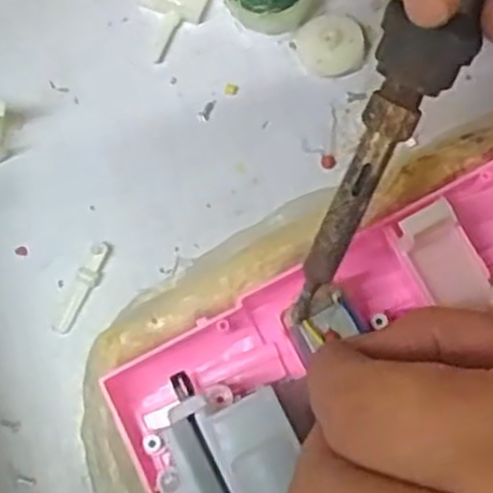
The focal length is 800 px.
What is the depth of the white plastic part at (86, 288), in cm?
26.2
